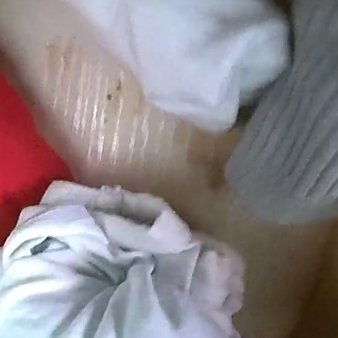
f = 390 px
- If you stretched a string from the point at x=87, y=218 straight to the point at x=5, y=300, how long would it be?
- Close to 3 cm.
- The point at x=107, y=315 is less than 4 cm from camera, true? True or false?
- false
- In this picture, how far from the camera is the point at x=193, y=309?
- I'd estimate 9 cm.
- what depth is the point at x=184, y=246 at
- Around 10 cm.
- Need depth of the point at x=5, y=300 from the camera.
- That's 8 cm.
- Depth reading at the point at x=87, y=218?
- Close to 10 cm.
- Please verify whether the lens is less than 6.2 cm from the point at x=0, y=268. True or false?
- false
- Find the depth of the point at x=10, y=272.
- Approximately 9 cm.
